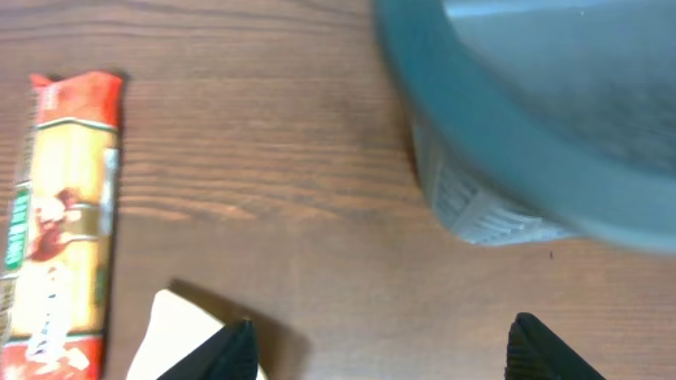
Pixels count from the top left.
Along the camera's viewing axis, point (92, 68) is 439 mm out.
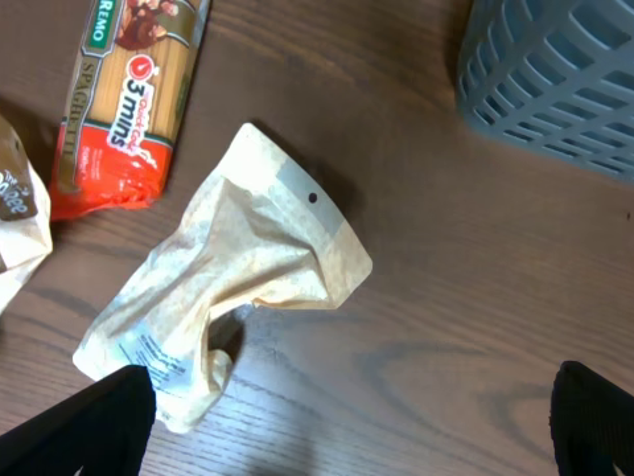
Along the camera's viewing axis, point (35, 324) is 334 mm out.
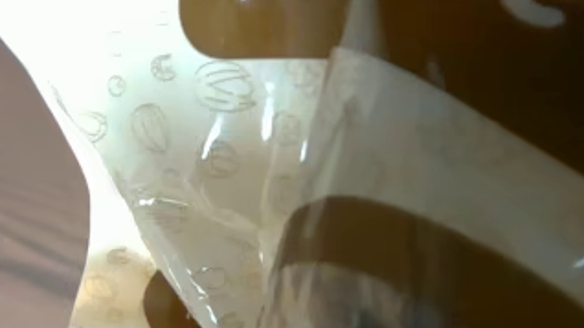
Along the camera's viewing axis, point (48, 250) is 258 mm out.
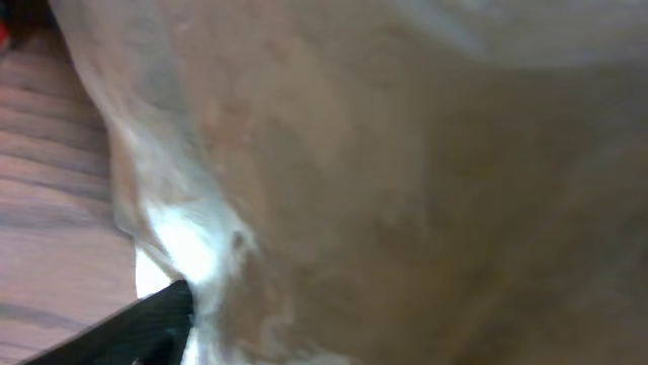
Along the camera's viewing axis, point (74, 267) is 97 mm out.
